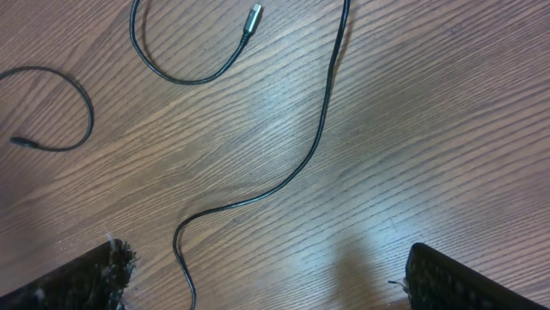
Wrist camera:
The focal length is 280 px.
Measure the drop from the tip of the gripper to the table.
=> 23.2 centimeters
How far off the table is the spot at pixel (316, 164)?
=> 0.0 centimeters
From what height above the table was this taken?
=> 31.5 centimeters
